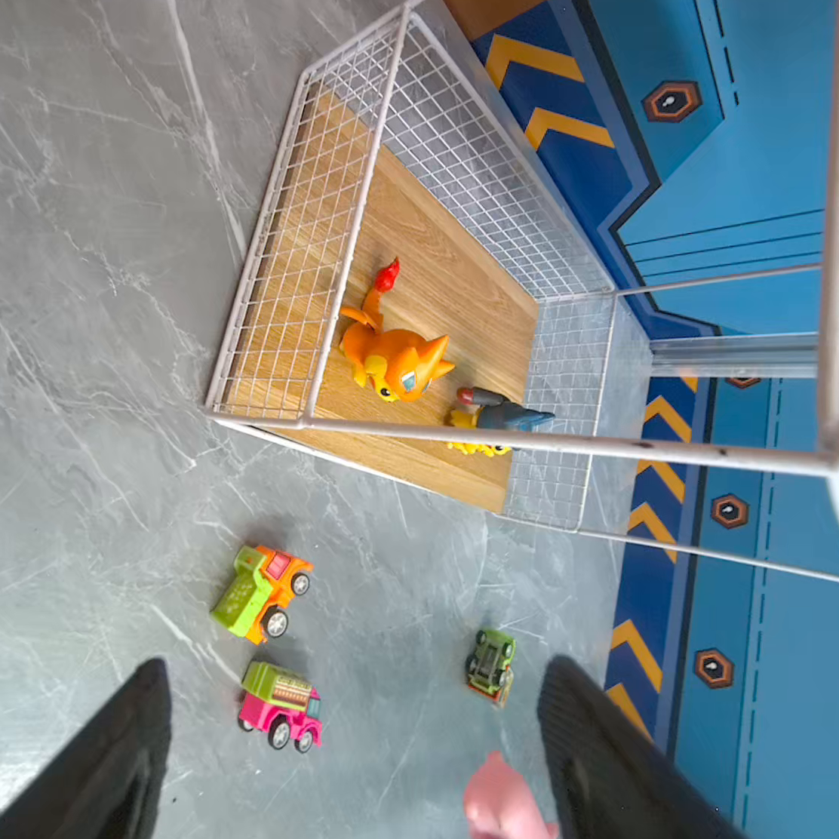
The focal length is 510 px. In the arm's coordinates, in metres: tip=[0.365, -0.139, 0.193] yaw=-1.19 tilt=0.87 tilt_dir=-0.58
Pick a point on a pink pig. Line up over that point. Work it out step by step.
Pink pig: pixel (501, 810)
Going straight down, the gripper lands at: (70, 521)
Offset right in the picture ≈ 0.127 m
Offset up in the picture ≈ -0.113 m
Picture right, in the arm's axes = (cos(yaw), sin(yaw)) = (cos(-1.19), sin(-1.19)) = (0.372, -0.928)
Picture up, in the arm's axes = (-sin(yaw), cos(yaw)) = (0.928, 0.372)
Move = offset right × picture right + offset up × picture up = 0.127 × (0.372, -0.928) + (-0.113) × (0.928, 0.372) = (-0.058, -0.160) m
Goal = tip + move = (0.365, -0.139) + (-0.058, -0.160) = (0.307, -0.299) m
Distance to move = √((-0.058)² + (-0.160)²) = 0.170 m
Lined up already (within 0.02 m)? 0.170 ≥ 0.02, so no
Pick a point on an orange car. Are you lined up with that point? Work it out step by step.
Orange car: pixel (275, 578)
Going straight down, the gripper lands at: (70, 521)
Offset right in the picture ≈ 0.090 m
Offset up in the picture ≈ -0.039 m
Picture right, in the arm's axes = (cos(yaw), sin(yaw)) = (cos(-1.19), sin(-1.19)) = (0.372, -0.928)
Picture up, in the arm's axes = (-sin(yaw), cos(yaw)) = (0.928, 0.372)
Move = offset right × picture right + offset up × picture up = 0.090 × (0.372, -0.928) + (-0.039) × (0.928, 0.372) = (-0.003, -0.098) m
Goal = tip + move = (0.365, -0.139) + (-0.003, -0.098) = (0.362, -0.237) m
Distance to move = √((-0.003)² + (-0.098)²) = 0.098 m
Lined up (within 0.02 m)? 0.098 ≥ 0.02, so no
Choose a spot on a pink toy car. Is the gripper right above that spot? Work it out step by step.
Pink toy car: pixel (280, 703)
Going straight down, the gripper lands at: (70, 521)
Offset right in the picture ≈ 0.093 m
Offset up in the picture ≈ -0.103 m
Picture right, in the arm's axes = (cos(yaw), sin(yaw)) = (cos(-1.19), sin(-1.19)) = (0.372, -0.928)
Picture up, in the arm's axes = (-sin(yaw), cos(yaw)) = (0.928, 0.372)
Move = offset right × picture right + offset up × picture up = 0.093 × (0.372, -0.928) + (-0.103) × (0.928, 0.372) = (-0.061, -0.125) m
Goal = tip + move = (0.365, -0.139) + (-0.061, -0.125) = (0.304, -0.264) m
Distance to move = √((-0.061)² + (-0.125)²) = 0.139 m
Lined up (within 0.02 m)? 0.139 ≥ 0.02, so no
